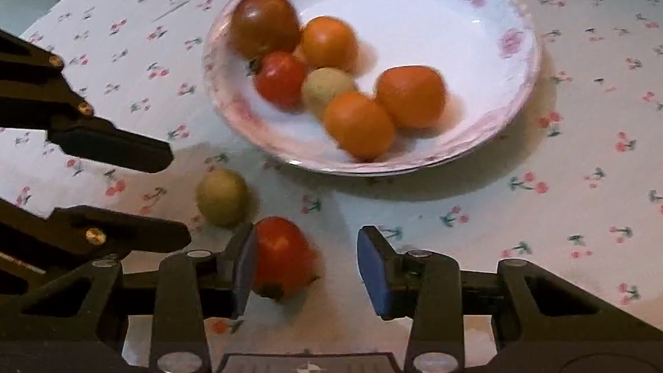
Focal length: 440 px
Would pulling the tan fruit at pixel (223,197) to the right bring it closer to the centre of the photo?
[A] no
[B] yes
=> B
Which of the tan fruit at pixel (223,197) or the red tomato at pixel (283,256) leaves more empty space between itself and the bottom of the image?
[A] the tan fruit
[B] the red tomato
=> A
